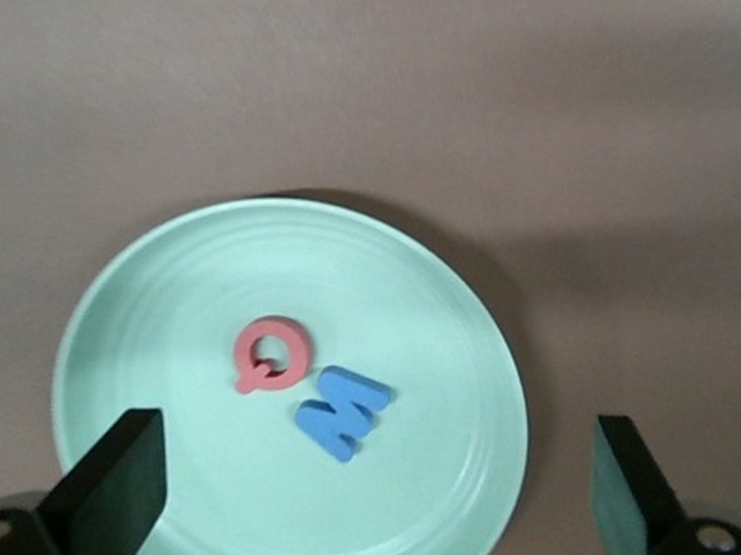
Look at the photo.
**Question:** Quick check: fingertips to the small blue zigzag letter at column 338, row 422, along the approach axis, how far?
**Answer:** Estimated 14.7 cm.

**Question:** To aim the TCP right at the pale mint green round plate at column 276, row 529, is that up or down in the image?
**Answer:** Should be down.

**Question:** how much do we shift the wrist sideways to center the fingers on the small blue zigzag letter at column 338, row 422
**Answer:** Estimate: 2.8 cm to the left.

**Question:** How far should you strafe to line up with the pale mint green round plate at column 276, row 529?
**Answer:** 5.8 cm to the left to line up with the pale mint green round plate at column 276, row 529.

**Question:** How far ahead of the fingertips, along the approach axis, is the pale mint green round plate at column 276, row 529?
**Answer:** 15.7 cm from the fingertips.

